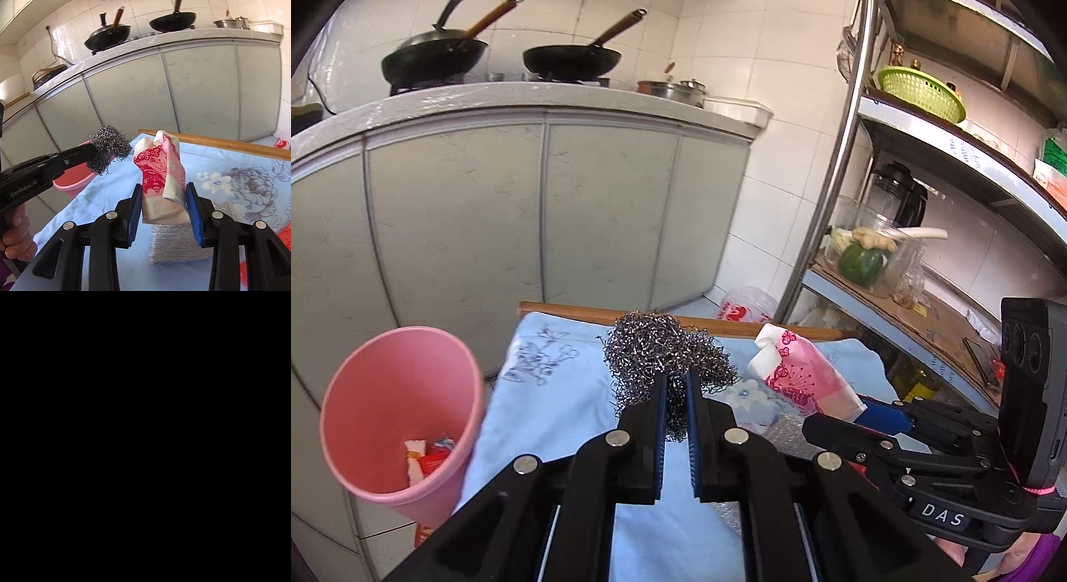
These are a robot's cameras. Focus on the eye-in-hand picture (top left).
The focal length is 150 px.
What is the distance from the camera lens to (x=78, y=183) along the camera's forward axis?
334 mm

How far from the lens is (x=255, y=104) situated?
2.340 feet

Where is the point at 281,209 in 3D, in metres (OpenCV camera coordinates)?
(0.208, 0.101, 0.142)

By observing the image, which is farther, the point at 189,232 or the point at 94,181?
the point at 94,181

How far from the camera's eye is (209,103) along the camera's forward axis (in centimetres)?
72.7

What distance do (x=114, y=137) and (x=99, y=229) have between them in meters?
0.12

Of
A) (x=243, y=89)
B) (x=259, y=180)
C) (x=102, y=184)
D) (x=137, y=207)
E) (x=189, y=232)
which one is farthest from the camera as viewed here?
(x=243, y=89)

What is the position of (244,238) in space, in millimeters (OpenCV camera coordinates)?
(51, 50, 54)

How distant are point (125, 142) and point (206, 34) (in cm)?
69.4

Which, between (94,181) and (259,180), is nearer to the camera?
(259,180)

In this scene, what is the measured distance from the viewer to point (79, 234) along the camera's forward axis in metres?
0.07

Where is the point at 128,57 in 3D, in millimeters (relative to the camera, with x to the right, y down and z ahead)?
(-90, -408, 606)

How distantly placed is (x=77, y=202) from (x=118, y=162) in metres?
0.14

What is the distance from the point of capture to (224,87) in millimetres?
671

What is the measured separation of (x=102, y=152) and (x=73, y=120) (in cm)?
72.8

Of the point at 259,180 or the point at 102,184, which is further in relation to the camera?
the point at 102,184

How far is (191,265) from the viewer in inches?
5.53

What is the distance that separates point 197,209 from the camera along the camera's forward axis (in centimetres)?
8.0

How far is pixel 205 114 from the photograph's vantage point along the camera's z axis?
30.09 inches

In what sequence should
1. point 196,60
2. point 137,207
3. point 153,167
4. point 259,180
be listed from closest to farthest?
1. point 137,207
2. point 153,167
3. point 259,180
4. point 196,60

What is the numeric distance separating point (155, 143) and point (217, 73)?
701 mm

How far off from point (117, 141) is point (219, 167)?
0.20 meters

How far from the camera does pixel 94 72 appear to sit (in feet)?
2.09
